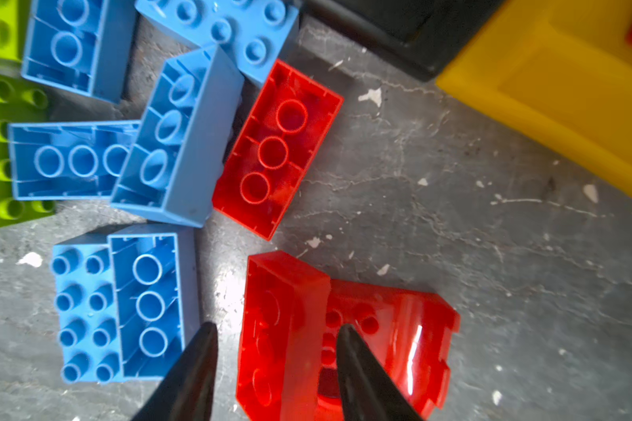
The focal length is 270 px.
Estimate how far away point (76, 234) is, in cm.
14.4
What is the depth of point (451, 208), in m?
0.130
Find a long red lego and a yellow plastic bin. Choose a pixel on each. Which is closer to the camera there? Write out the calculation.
Long red lego: pixel (406, 324), depth: about 12.3 cm
Yellow plastic bin: pixel (549, 70), depth: about 8.2 cm
Compare the depths: 8.2 < 12.3
Closer to the camera: yellow plastic bin
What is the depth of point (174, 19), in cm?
11.1
